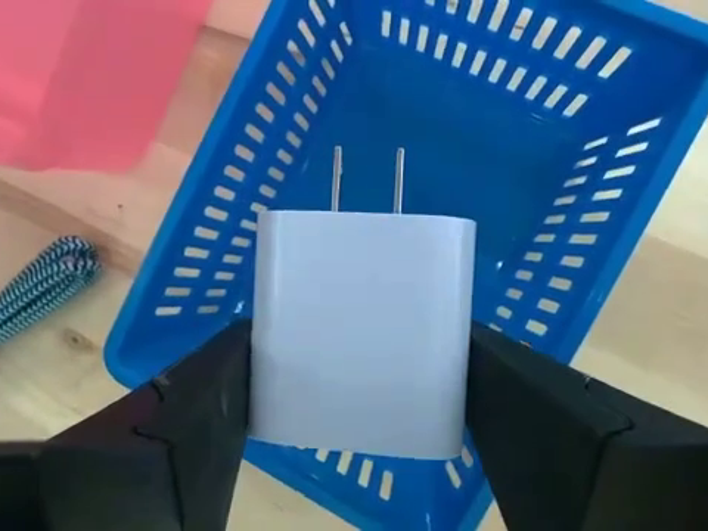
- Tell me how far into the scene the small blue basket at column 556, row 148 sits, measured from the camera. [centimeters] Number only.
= 17.6
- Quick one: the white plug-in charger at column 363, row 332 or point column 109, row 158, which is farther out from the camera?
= point column 109, row 158
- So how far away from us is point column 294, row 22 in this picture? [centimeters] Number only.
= 13.7
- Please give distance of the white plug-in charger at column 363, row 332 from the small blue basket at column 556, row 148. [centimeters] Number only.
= 12.4
